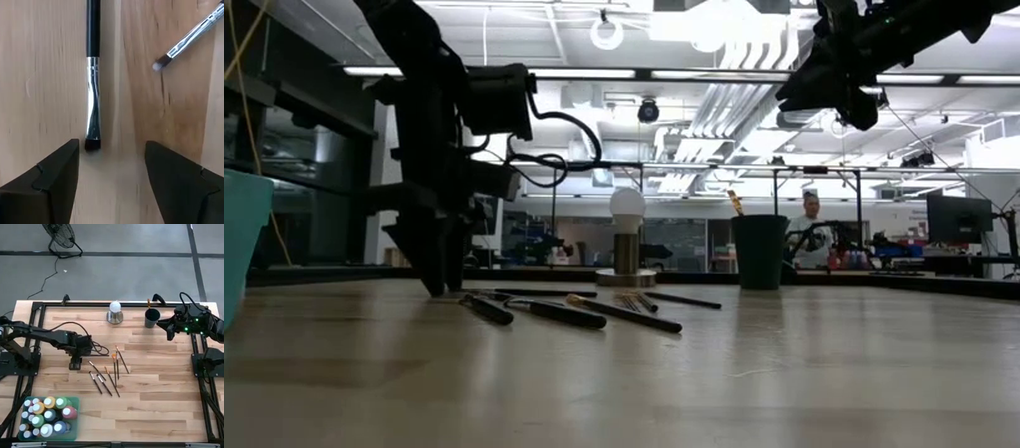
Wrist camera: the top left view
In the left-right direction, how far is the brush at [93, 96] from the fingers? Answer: 1.1 cm left
